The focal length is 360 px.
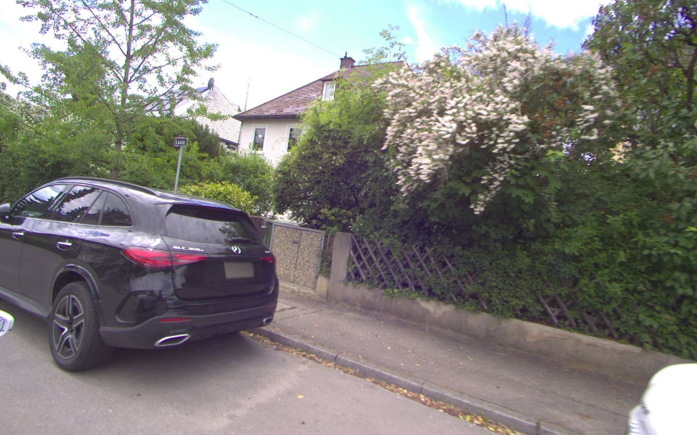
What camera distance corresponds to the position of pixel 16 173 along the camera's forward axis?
534 inches

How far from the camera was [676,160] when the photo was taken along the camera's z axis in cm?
446

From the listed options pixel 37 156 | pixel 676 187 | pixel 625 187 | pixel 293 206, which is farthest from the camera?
pixel 37 156

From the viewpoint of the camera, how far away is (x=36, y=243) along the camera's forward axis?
3540mm

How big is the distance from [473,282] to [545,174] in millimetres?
1816

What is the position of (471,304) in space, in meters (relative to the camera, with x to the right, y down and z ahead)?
(1.73, 1.06, 5.09)

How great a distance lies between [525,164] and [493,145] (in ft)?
1.66

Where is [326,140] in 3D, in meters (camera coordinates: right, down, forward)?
(-0.42, -1.51, 6.49)

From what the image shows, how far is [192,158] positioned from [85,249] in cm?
1056

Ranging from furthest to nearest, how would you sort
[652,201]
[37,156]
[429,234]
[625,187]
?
1. [37,156]
2. [429,234]
3. [625,187]
4. [652,201]

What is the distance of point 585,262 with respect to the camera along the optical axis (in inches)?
177

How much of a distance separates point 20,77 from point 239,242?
11.8m

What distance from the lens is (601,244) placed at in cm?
436

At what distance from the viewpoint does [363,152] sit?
6.14 metres

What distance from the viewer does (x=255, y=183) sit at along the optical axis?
1047cm

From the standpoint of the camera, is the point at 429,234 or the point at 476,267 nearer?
the point at 476,267

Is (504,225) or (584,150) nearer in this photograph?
(584,150)

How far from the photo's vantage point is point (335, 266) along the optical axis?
6.31 m

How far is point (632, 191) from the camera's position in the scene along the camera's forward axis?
4782 millimetres

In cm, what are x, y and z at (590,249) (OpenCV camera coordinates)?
(295, 27, 440)

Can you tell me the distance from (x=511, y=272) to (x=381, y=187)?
2479 mm

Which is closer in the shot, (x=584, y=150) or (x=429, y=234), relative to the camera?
(x=584, y=150)

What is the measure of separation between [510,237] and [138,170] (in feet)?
31.6
